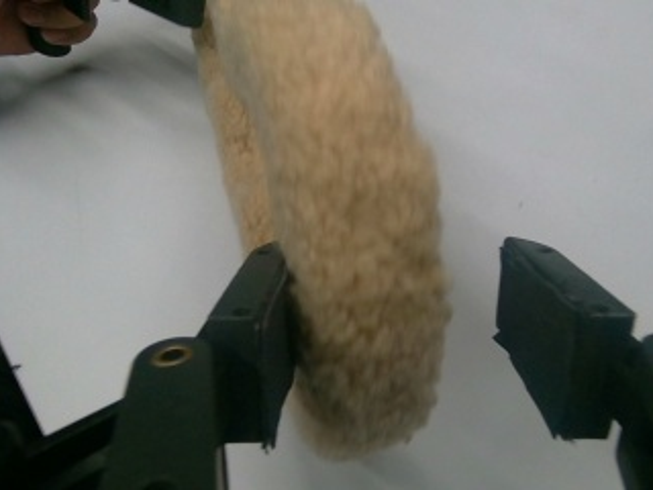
Question: Depth to pixel x=488, y=458, please. [m]
Answer: Roughly 0.150 meters.

Question: From where the camera stands, is pixel x=505, y=119 or pixel x=286, y=435 closer?
Answer: Pixel x=286, y=435.

Question: Pixel x=323, y=270 — depth, in m?
Answer: Roughly 0.084 meters.

Question: Distance from camera to pixel x=564, y=403: does it exceed 0.05 meters? (Y/N)
Answer: Y.

Question: Which is further into the scene, pixel x=84, y=317 or pixel x=592, y=354?
Answer: Pixel x=84, y=317.

